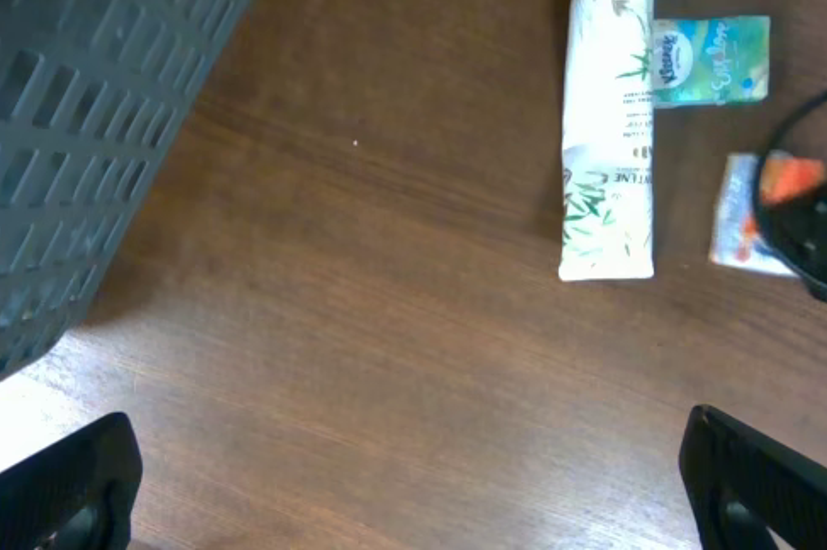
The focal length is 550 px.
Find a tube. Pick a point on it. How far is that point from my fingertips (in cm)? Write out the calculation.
Where the fingertips would meet: at (409, 440), depth: about 9.5 cm
Tube: at (607, 82), depth: about 33.2 cm
Forward = object depth - fingertip depth = 33.2 - 9.5 = 23.7 cm
Right of the fingertips: about 11.7 cm
Down from the fingertips: about -13.3 cm
Straight-line distance = sqrt(forward^2 + right^2 + down^2) = sqrt(23.7^2 + 11.7^2 + (-13.3)^2) = 29.6 cm
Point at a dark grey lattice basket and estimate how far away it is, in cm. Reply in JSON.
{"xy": [48, 39], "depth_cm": 19.9}
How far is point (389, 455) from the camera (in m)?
0.387
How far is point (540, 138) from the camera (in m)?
0.374
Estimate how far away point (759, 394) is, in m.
0.382
